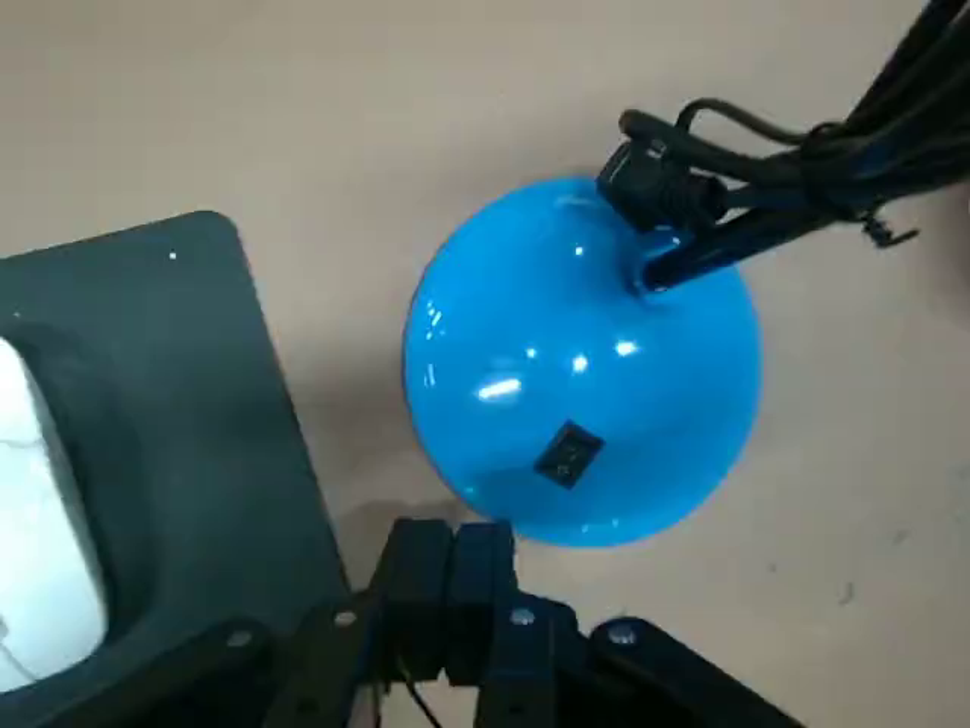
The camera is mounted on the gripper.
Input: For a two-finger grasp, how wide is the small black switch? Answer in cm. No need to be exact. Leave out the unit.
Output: 2
